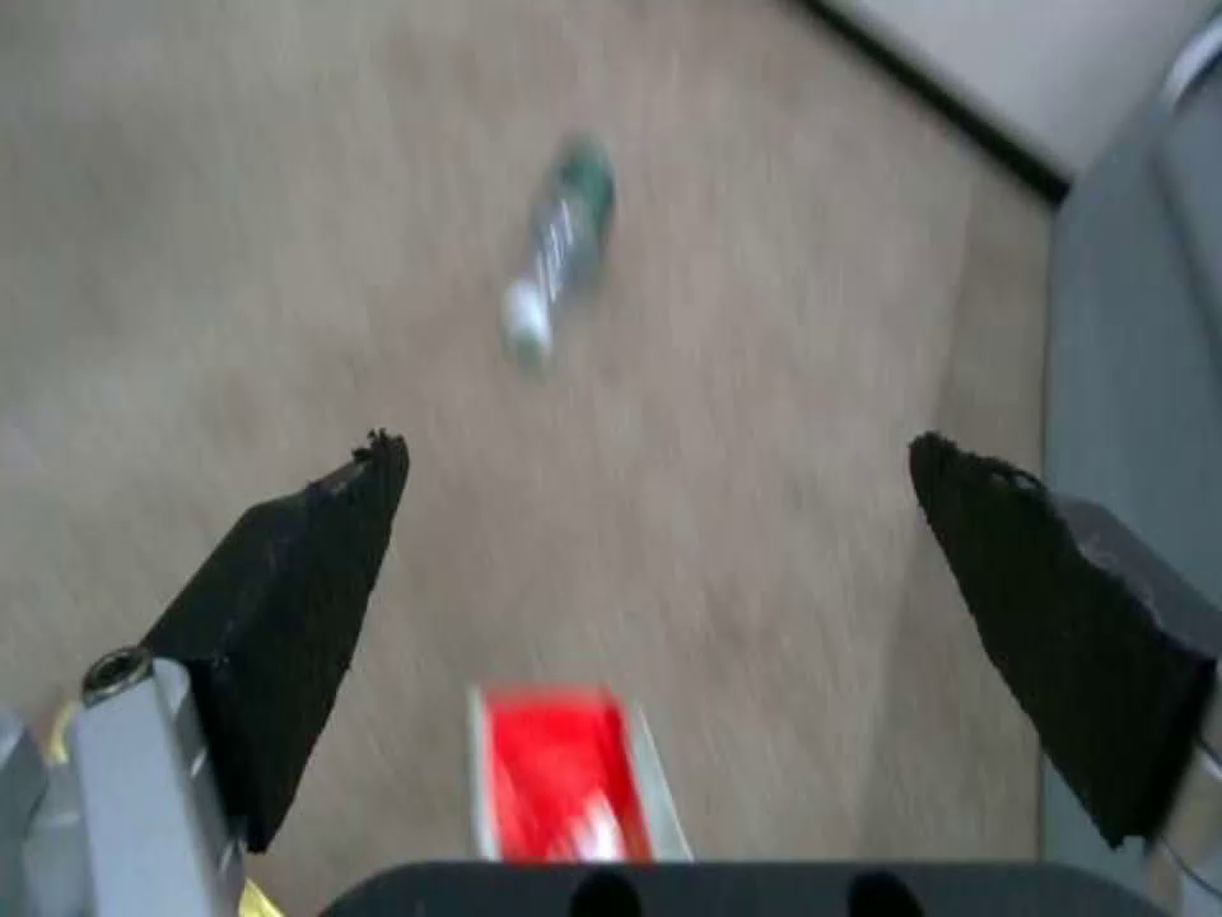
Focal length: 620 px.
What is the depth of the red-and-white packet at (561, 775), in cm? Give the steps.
True span ≈ 9.2 cm
Endpoints: (473, 777), (662, 773)
Apparent span = √((662 − 473)² + (777 − 773)²) = 189 px
Distance = focal length × true span / apparent span = 620 × 9.2 / 189 = 30.2 cm
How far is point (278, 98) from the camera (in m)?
0.506
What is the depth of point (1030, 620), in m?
0.092
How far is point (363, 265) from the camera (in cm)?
45.0
